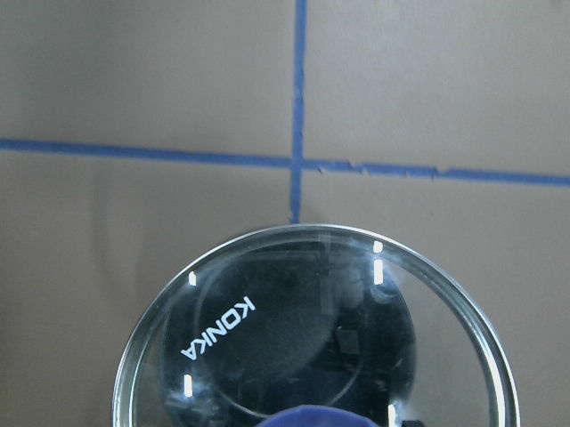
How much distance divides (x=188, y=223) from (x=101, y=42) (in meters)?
0.176

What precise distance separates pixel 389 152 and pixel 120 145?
237 millimetres

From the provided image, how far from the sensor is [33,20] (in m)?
0.358

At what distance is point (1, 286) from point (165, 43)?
0.251 metres

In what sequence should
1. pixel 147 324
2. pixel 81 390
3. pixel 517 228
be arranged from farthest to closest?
pixel 517 228, pixel 81 390, pixel 147 324

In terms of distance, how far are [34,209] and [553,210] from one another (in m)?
0.462

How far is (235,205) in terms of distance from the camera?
36.3cm

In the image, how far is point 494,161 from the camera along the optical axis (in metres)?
0.379

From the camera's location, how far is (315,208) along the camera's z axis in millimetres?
368

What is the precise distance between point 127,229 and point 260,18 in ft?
0.722

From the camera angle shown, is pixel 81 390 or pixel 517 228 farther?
pixel 517 228

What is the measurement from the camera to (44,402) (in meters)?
0.346

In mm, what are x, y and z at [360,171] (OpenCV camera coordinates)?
(67, -40, 371)

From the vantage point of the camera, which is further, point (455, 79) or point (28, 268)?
point (455, 79)

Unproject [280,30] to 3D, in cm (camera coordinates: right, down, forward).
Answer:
(-0.5, -16.6, 37.0)

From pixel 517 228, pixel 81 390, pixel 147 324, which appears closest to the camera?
pixel 147 324

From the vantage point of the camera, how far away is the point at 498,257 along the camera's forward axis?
14.80 inches

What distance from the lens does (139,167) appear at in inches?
14.14

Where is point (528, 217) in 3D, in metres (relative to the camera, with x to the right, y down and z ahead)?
(0.223, 0.001, 0.379)

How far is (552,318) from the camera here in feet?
1.237

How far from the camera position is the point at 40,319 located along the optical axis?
1.144ft

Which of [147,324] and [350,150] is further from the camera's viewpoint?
[350,150]

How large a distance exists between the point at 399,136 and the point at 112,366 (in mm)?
321
